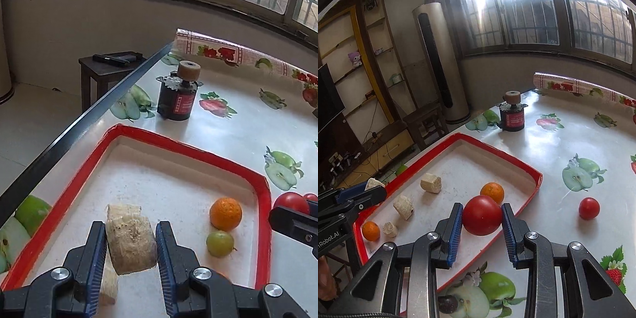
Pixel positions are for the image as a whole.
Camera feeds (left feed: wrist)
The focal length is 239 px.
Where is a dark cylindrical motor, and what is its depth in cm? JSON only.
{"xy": [178, 92], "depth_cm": 34.0}
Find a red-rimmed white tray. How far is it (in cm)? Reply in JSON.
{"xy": [187, 150], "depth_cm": 28.4}
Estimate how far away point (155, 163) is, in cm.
29.5
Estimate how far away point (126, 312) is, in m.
0.17
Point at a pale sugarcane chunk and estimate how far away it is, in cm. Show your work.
Pixel: (133, 242)
Opposite edges: (108, 248), (154, 238)
Span in pixels = sqrt((154 - 108)^2 + (248 - 238)^2) = 47 px
Real span ≈ 2.3 cm
Distance from the camera = focal length * real span / span in pixels = 239 * 2.3 / 47 = 11.7 cm
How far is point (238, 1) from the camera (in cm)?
103.3
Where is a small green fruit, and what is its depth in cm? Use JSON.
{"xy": [219, 244], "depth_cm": 20.5}
